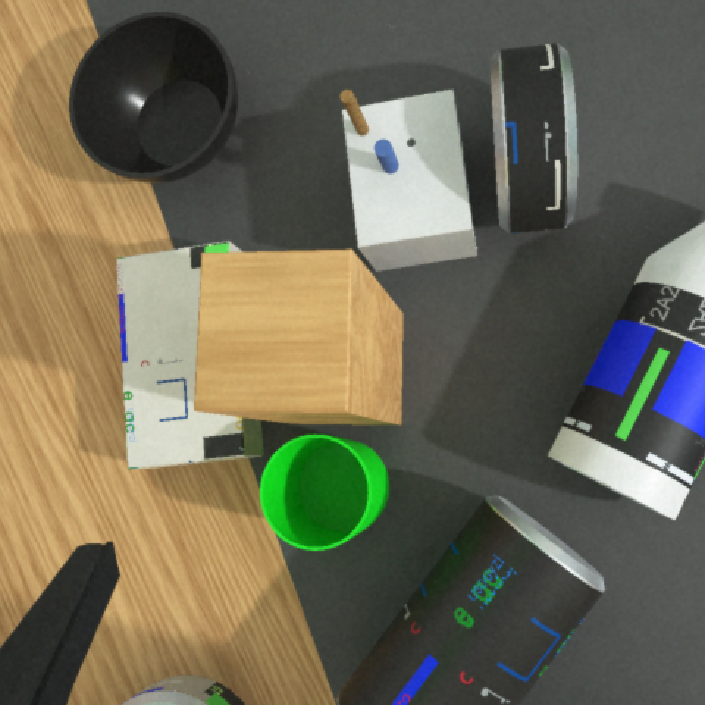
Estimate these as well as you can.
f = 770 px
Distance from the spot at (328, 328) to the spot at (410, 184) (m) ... 0.120
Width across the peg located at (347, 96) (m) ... 0.006
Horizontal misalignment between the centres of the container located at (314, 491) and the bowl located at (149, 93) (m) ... 0.227
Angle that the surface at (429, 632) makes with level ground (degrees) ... 33
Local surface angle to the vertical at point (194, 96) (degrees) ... 90
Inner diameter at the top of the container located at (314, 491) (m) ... 0.049
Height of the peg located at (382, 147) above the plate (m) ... 0.023
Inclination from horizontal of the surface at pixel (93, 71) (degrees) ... 80
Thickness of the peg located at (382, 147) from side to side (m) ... 0.008
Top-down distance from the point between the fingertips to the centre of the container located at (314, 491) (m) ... 0.080
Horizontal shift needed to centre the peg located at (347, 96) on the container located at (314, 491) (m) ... 0.174
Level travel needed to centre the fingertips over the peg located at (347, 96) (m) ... 0.183
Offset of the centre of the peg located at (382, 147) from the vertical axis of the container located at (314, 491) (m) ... 0.158
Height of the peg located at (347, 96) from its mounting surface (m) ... 0.037
